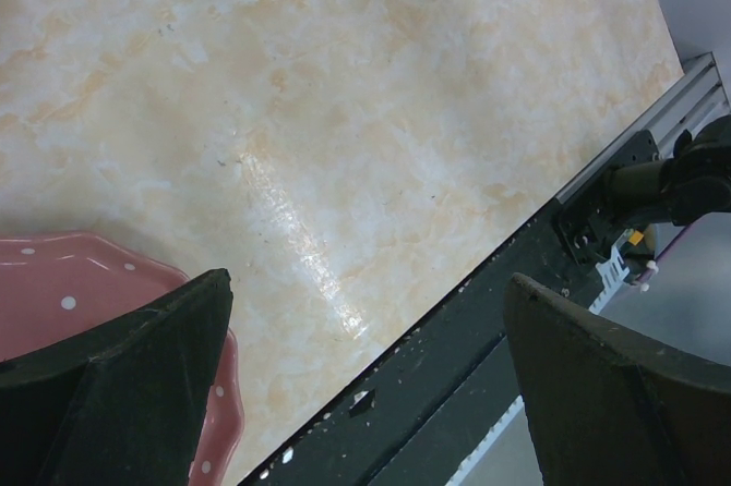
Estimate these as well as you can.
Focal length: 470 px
the plate located at (2, 295) approach depth from the gripper tips: 4.1 centimetres.
the plate located at (2, 295) lateral offset from the jaws: 17.9 centimetres to the left.
